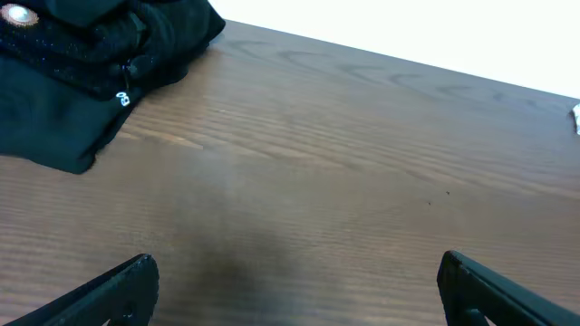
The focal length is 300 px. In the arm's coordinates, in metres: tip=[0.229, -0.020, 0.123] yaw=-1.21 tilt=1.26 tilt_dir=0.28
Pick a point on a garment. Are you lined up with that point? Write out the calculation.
Garment: at (63, 116)
Going straight down, the gripper lands: below the picture
Error right in the picture: about -0.181 m
Error up in the picture: about 0.167 m
Picture right, in the arm's axes = (cos(yaw), sin(yaw)) = (cos(-1.21), sin(-1.21)) = (0.353, -0.936)
Picture up, in the arm's axes = (-sin(yaw), cos(yaw)) = (0.936, 0.353)
Move = error right * picture right + error up * picture up = -0.181 * (0.353, -0.936) + 0.167 * (0.936, 0.353) = (0.092, 0.228) m
New position = tip + move = (0.229, -0.020) + (0.092, 0.228) = (0.321, 0.208) m
Distance to move = sqrt(0.092^2 + 0.228^2) = 0.246 m
Lined up (within 0.02 m)? 0.246 >= 0.02, so no
